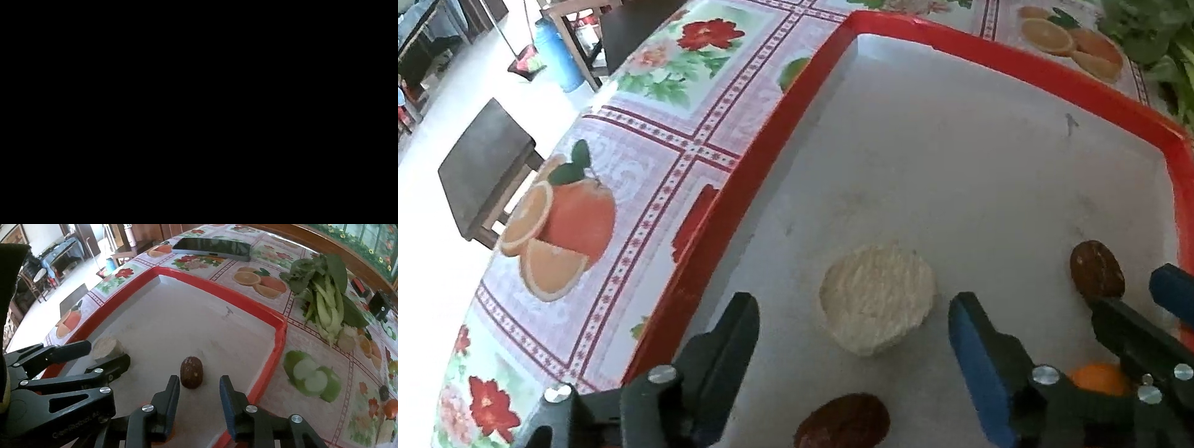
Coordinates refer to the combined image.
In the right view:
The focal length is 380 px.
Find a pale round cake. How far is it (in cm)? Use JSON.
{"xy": [877, 300], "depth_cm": 10.8}
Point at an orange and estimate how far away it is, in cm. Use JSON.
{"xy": [1100, 381], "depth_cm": 9.5}
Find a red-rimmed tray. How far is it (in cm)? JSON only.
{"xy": [760, 171], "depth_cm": 14.3}
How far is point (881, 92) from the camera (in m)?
0.184
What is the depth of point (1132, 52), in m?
0.211
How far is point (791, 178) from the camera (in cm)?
16.0
